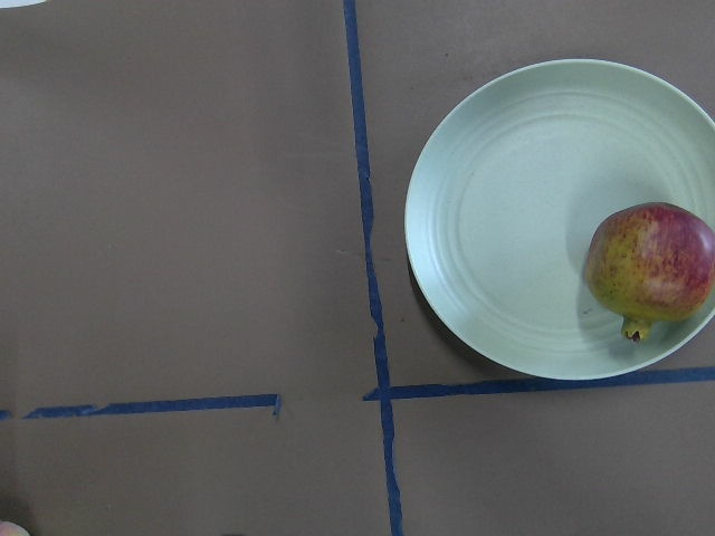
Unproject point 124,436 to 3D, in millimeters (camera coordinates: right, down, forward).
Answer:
(-214, 156, 472)

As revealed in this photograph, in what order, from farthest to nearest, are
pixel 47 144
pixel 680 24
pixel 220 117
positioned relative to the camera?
pixel 47 144 > pixel 220 117 > pixel 680 24

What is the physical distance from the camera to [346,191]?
43.5 centimetres

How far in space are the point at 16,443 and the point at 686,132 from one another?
2.092ft

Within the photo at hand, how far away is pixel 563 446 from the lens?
1.276ft

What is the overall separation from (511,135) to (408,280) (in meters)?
0.14

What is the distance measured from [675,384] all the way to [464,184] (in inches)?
8.35

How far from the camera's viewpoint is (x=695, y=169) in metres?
0.36

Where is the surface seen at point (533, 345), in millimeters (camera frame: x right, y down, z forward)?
(129, 59, 383)

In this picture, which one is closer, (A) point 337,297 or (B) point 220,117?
(A) point 337,297

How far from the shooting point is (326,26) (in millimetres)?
446

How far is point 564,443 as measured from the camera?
0.39m

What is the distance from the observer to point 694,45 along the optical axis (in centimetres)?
38.0

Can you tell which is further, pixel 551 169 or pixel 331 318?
pixel 331 318

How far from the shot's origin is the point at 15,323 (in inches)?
19.88

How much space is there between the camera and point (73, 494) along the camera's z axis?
0.48m

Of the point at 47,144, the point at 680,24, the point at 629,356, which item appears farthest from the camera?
the point at 47,144

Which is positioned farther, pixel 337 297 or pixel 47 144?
pixel 47 144

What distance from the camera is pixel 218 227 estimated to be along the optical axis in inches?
18.11

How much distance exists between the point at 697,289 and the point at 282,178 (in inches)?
12.46

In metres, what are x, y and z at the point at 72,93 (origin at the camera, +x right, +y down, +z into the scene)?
(-0.279, -0.169, 0.502)

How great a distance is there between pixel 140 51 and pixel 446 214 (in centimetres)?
33.0

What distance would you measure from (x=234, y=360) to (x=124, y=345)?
110mm
